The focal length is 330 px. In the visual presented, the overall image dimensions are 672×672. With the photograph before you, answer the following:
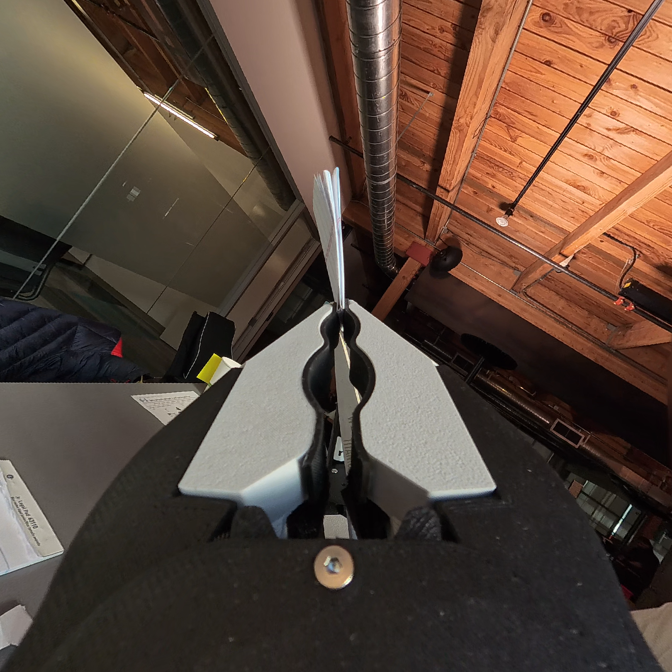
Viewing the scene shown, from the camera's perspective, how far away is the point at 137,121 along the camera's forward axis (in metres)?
1.881

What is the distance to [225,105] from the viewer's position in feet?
7.530

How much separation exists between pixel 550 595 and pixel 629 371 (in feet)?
16.958

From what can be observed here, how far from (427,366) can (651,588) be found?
270.69 inches

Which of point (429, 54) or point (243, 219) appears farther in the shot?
point (243, 219)

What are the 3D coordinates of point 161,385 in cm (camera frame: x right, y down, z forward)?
(-40.3, 11.5, 78.6)

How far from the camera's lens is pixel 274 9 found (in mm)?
2079

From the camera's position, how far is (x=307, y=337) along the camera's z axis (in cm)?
10.9

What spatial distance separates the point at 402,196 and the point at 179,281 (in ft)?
9.992

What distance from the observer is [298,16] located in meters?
2.260

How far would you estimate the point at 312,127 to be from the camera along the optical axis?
3061 mm

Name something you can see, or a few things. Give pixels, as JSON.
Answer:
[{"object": "scissor blade", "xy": [346, 401]}]

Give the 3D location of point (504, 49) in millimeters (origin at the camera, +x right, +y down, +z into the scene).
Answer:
(1009, -1709, 1959)

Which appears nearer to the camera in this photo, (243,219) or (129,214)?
(129,214)

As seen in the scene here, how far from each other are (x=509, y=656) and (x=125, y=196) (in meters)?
2.583

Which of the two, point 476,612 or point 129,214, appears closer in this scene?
point 476,612

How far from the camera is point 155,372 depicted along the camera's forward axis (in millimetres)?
3358

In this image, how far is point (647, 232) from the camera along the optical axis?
2544 millimetres
